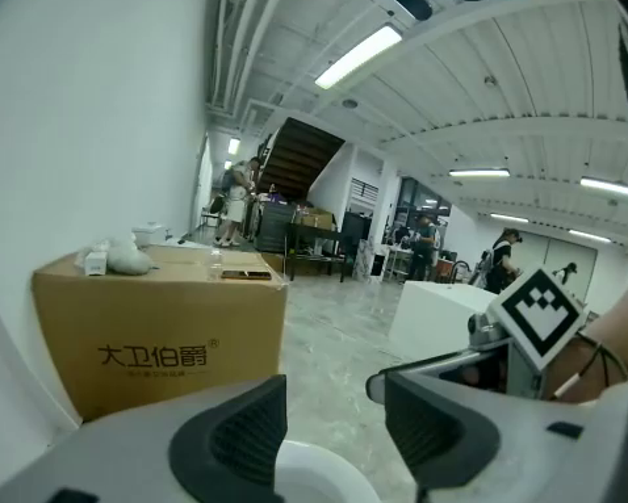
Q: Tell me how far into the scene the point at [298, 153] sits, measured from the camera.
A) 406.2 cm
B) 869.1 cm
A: A) 406.2 cm
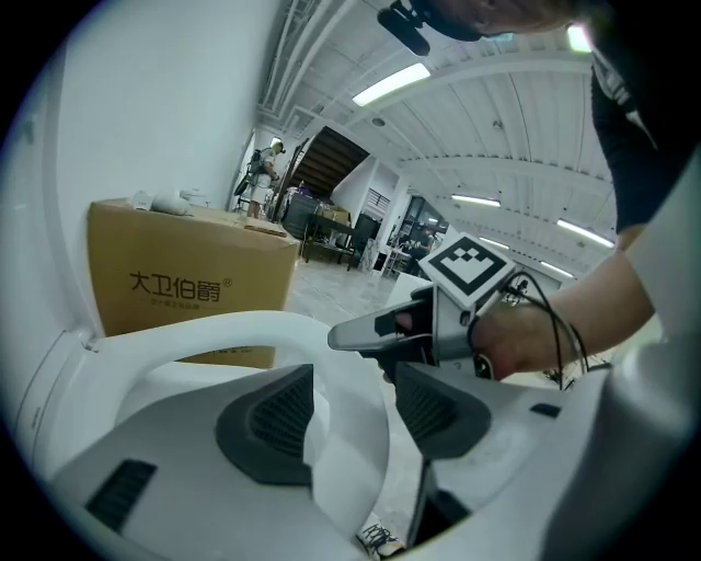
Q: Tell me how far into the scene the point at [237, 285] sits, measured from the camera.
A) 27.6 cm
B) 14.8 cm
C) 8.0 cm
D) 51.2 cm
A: D) 51.2 cm
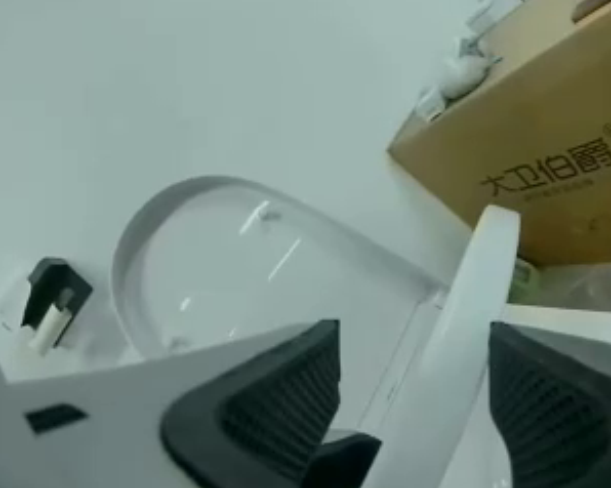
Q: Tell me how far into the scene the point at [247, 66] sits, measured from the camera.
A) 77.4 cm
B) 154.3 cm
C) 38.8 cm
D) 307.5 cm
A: A) 77.4 cm
